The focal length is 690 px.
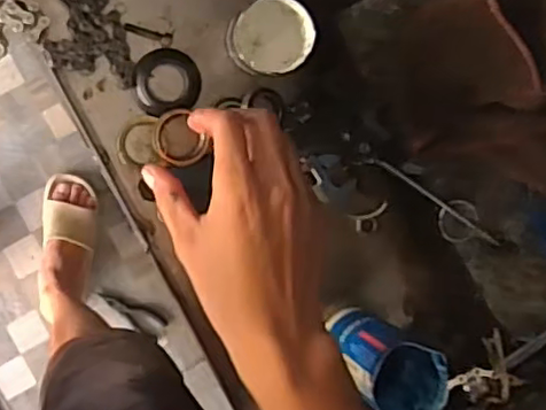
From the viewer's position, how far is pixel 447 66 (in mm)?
526

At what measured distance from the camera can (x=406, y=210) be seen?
1.815 feet

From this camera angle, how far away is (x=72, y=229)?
129.5 centimetres

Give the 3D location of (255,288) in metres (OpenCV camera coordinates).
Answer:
(-0.011, 0.047, 0.403)

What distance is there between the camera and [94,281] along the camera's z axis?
138.6 cm

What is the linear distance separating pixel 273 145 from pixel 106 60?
0.15 metres

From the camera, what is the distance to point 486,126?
0.54 meters

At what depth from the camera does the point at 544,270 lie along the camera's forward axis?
1.925 ft

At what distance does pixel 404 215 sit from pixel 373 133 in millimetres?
70

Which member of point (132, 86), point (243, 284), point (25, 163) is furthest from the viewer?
point (25, 163)

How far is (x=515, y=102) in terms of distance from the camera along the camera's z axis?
0.52 m

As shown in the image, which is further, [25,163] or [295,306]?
[25,163]

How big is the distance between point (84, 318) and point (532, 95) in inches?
35.37

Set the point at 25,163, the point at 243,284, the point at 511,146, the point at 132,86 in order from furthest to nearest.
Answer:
the point at 25,163 → the point at 511,146 → the point at 132,86 → the point at 243,284

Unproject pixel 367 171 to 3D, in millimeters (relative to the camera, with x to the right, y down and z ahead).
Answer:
(68, -26, 533)

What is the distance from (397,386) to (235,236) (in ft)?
0.64

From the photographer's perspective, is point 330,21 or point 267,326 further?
point 330,21

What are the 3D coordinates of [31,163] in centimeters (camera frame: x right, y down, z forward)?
(-47.5, -7.7, 130.7)

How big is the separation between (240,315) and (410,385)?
17.3 cm

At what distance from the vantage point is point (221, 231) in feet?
1.33

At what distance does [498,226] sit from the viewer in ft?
1.88

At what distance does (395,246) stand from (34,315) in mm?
983

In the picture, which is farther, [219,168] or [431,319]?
[431,319]
